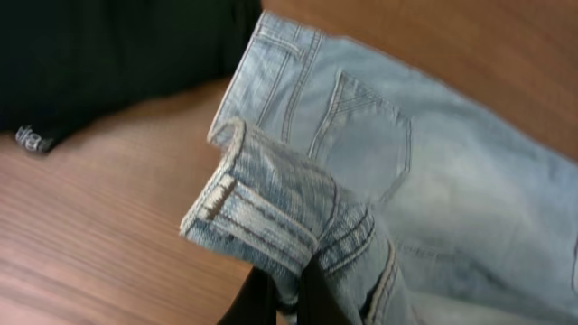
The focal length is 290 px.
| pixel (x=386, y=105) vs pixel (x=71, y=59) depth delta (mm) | 106 |
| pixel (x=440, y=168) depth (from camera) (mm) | 344 |
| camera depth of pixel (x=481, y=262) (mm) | 349 |
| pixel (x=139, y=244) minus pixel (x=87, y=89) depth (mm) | 39 |
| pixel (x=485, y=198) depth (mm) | 356 |
